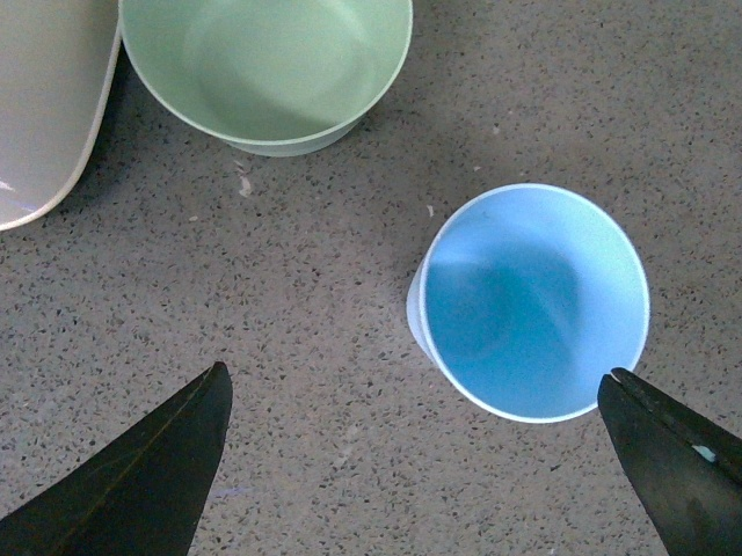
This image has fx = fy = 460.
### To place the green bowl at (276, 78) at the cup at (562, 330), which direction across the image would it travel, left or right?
right

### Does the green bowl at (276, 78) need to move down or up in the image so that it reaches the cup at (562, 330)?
down

